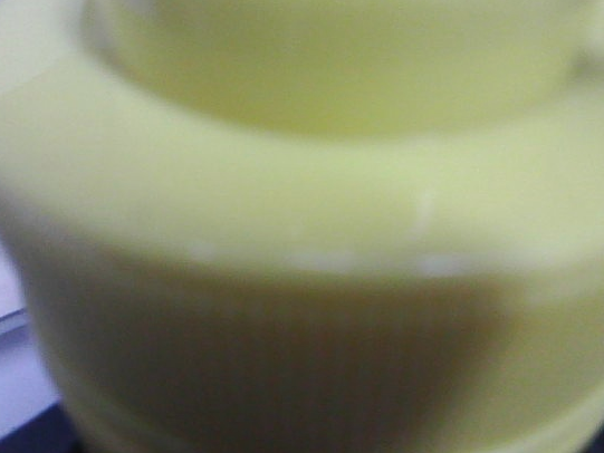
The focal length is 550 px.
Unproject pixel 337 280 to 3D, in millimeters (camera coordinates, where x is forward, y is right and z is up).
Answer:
(96, 6, -9)

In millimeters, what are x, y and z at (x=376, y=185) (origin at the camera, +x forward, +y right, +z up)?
(205, 28, 15)

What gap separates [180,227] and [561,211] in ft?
0.467

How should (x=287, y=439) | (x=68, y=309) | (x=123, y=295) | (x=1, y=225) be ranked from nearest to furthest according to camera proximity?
1. (x=287, y=439)
2. (x=123, y=295)
3. (x=68, y=309)
4. (x=1, y=225)

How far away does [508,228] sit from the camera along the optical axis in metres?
0.185

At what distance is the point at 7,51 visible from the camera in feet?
0.791

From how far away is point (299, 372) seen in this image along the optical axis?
8.4 cm

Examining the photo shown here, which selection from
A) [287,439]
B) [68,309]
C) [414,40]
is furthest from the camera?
[414,40]

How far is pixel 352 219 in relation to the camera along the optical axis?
7.44 inches

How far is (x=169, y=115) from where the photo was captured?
237mm

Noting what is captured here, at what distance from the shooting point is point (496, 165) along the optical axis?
0.212 m

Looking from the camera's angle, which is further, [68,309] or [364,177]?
[364,177]

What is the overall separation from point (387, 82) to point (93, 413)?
0.186 meters

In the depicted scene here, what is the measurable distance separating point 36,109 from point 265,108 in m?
0.093

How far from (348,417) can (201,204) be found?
121mm

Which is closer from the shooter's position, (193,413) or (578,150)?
(193,413)

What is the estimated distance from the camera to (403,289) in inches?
4.20

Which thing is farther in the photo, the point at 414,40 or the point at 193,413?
the point at 414,40

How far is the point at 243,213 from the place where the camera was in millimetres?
108

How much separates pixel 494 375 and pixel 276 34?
0.603 feet

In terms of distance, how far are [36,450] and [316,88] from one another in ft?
0.624

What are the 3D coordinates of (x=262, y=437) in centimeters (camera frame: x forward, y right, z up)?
(8.5, -0.6, -3.2)

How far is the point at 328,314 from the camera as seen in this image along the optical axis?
0.091 meters
